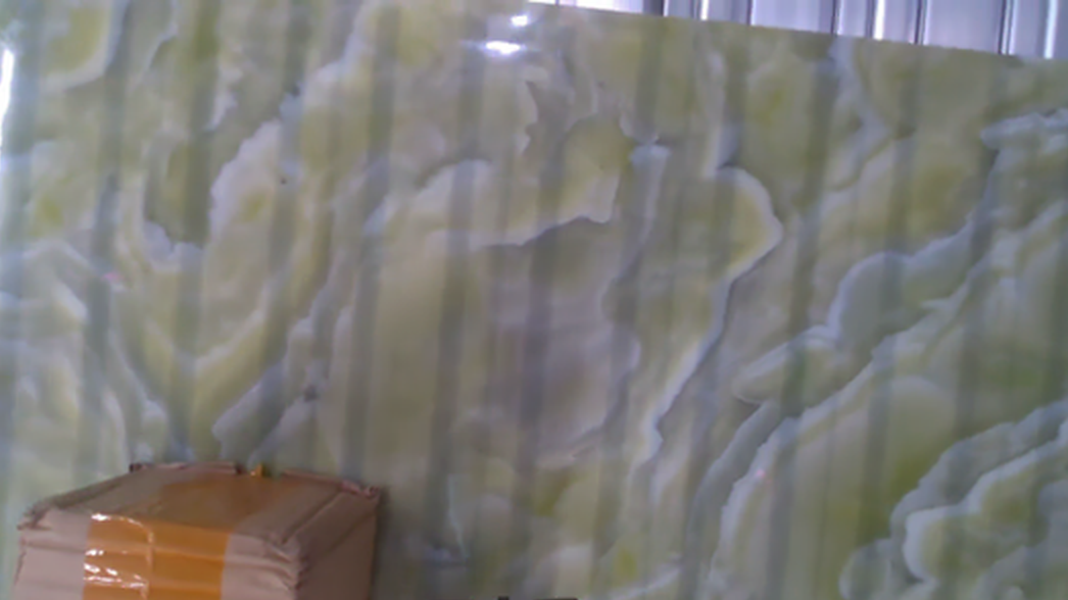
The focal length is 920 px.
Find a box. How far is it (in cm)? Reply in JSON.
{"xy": [170, 592], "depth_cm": 30.2}
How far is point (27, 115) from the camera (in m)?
0.41
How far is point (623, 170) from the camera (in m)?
0.41
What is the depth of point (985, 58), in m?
0.41
